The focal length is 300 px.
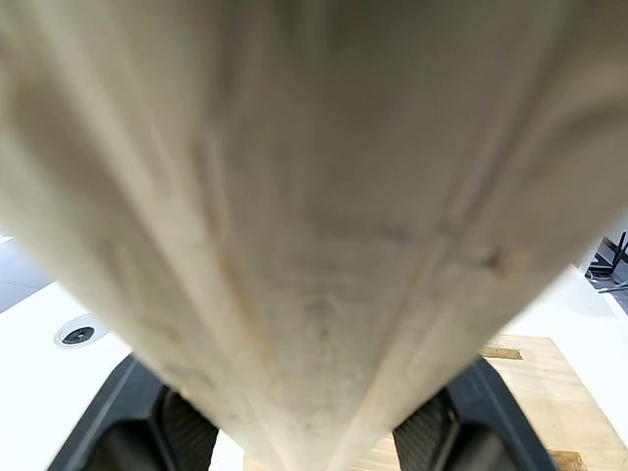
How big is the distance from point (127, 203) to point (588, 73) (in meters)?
0.06

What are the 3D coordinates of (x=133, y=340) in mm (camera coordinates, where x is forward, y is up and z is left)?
(54, -15, 33)

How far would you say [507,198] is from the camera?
40 mm

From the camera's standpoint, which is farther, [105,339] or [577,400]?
[105,339]

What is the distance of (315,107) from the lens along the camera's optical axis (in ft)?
0.11

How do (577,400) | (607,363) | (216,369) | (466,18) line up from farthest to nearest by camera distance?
1. (607,363)
2. (577,400)
3. (216,369)
4. (466,18)

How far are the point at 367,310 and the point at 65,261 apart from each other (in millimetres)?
47

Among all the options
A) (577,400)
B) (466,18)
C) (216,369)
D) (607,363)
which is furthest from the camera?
(607,363)

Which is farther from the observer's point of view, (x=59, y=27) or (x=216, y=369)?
(x=216, y=369)

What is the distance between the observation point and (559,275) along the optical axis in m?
0.05

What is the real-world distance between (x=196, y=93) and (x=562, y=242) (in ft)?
0.17

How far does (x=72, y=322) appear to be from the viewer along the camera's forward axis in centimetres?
35.4

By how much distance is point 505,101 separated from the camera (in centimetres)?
3.5

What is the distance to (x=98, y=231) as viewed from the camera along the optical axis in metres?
0.04

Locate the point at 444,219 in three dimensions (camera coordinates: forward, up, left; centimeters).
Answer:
(4.0, 0.5, -1.8)

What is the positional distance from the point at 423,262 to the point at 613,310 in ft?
1.47

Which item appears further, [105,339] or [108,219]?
[105,339]

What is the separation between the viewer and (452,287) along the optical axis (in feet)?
0.15

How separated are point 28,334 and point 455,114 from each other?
469 mm

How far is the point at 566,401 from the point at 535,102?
0.22 metres

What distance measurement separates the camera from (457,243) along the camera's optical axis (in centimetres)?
4.2

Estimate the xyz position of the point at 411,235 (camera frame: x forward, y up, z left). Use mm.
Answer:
(41, 3, -14)

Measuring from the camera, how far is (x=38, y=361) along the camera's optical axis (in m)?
0.30
